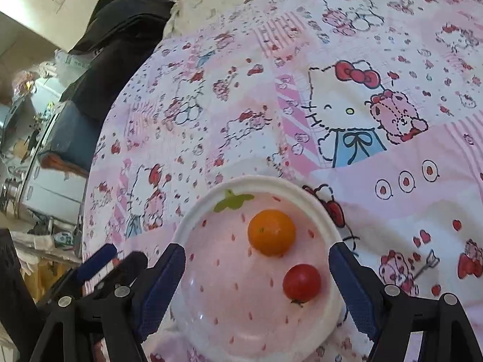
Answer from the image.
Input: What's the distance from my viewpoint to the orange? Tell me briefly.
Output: About 189 mm from the camera.
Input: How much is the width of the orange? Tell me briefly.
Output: 43 mm
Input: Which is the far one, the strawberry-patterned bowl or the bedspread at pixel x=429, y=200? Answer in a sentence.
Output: The strawberry-patterned bowl is further away.
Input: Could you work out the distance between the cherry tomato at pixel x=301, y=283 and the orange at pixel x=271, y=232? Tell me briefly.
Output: Best guess: 51 mm.
